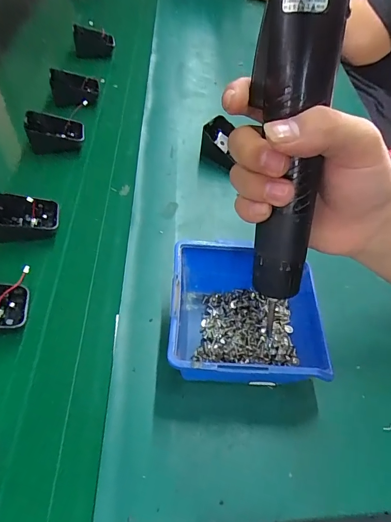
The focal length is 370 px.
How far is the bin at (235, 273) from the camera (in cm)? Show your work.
Edge pixels: (166, 356), (329, 356)
Actual size ≈ 13.5 cm
Size in pixels = 329 - 166 = 163 px
Distance = focal length × actual size / size in pixels = 370 × 13.5 / 163 = 30.6 cm
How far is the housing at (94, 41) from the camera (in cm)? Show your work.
Edge pixels: (73, 41), (115, 41)
Actual size ≈ 7.0 cm
Size in pixels = 115 - 73 = 42 px
Distance = focal length × actual size / size in pixels = 370 × 7.0 / 42 = 61.7 cm
